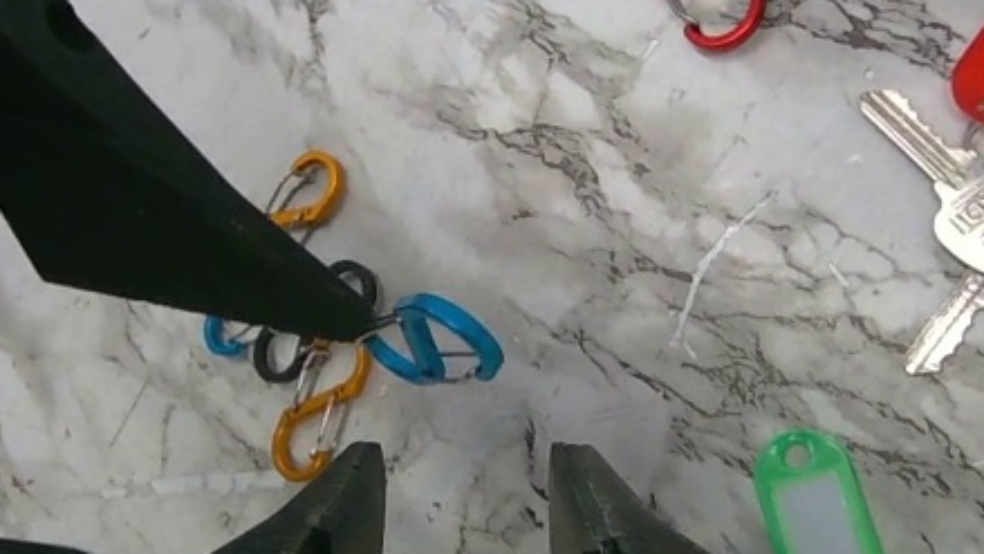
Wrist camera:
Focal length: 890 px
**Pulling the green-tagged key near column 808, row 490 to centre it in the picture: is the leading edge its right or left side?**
Left.

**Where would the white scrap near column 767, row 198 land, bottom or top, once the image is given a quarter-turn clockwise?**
Bottom.

